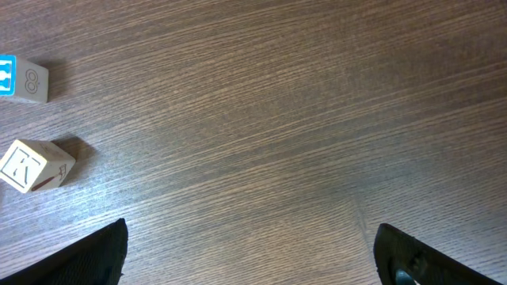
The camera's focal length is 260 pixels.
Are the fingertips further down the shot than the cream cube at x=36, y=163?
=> Yes
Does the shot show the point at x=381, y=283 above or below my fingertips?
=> Below
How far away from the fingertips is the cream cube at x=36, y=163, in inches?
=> Roughly 7.1 in
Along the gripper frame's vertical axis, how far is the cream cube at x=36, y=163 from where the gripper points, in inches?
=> Down 0.8 in
